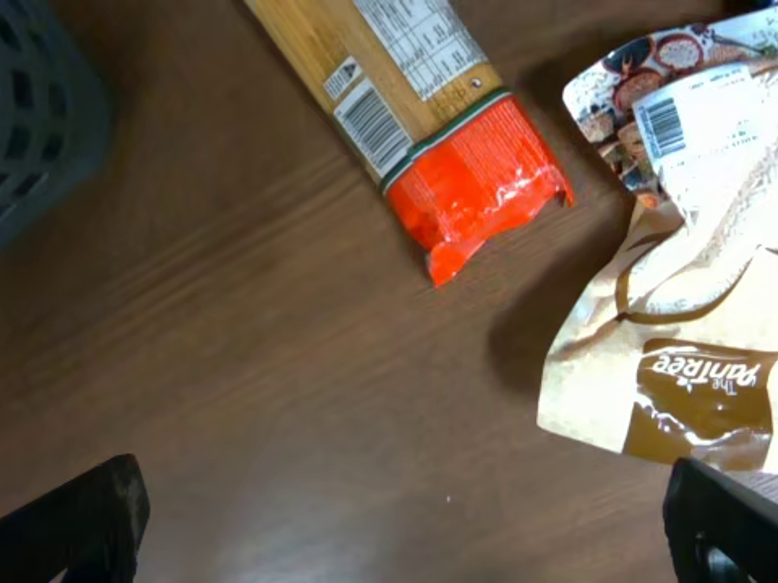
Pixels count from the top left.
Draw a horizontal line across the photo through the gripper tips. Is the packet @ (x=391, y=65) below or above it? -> Above.
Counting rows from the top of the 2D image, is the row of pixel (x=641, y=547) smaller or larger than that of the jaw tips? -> Larger.
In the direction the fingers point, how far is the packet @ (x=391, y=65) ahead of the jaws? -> 214 mm.
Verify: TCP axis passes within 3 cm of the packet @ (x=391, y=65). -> No.
